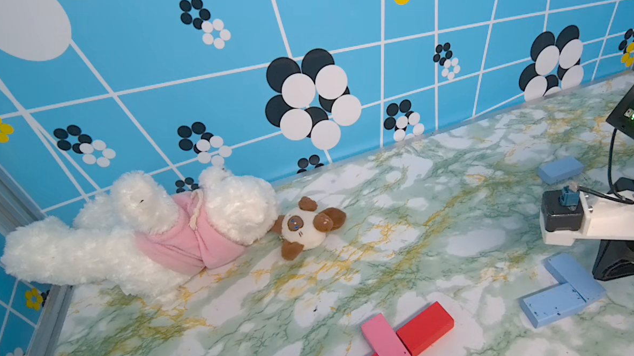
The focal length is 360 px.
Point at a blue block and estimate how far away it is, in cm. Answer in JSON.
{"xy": [554, 171], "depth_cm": 55.9}
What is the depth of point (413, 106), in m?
0.696
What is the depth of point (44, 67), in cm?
45.9
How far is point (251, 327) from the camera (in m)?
0.442
